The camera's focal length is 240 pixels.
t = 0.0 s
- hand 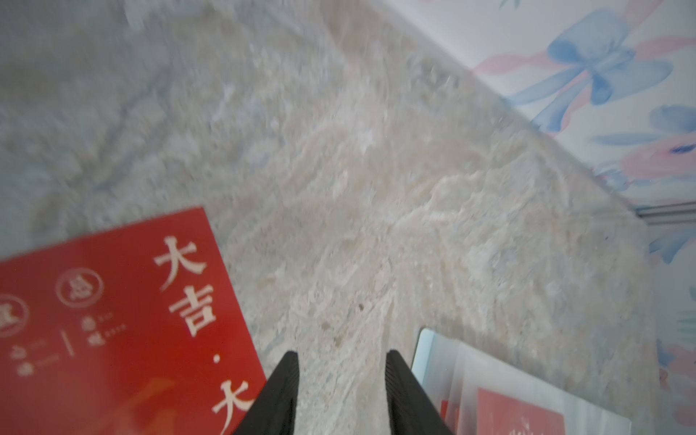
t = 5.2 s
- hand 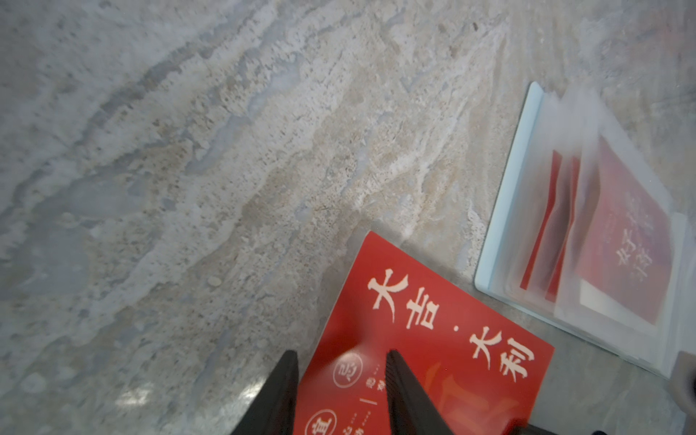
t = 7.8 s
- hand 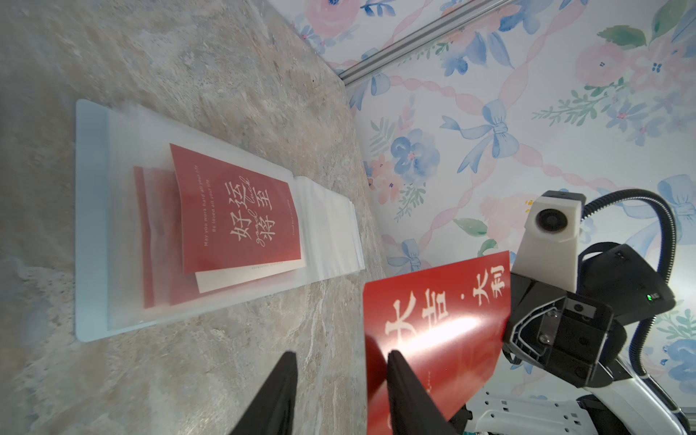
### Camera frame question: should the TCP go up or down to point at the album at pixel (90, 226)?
up

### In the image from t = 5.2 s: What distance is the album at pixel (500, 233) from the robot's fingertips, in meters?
0.133

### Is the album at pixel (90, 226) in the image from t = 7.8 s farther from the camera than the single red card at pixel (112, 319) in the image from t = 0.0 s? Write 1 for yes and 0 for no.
1

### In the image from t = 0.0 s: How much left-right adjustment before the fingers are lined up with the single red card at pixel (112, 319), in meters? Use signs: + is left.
+0.103

